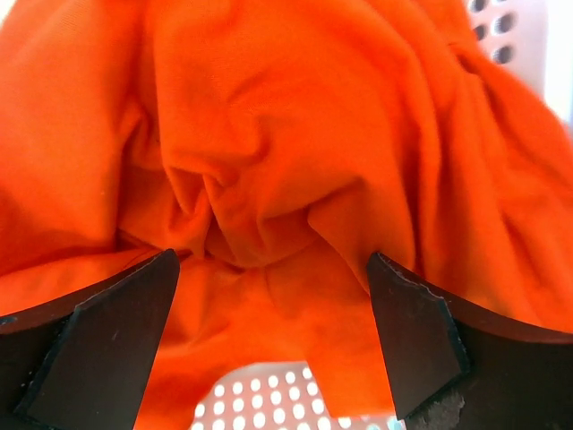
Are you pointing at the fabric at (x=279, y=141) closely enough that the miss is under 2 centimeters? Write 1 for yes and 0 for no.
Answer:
0
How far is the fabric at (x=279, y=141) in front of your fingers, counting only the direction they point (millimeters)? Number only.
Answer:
18
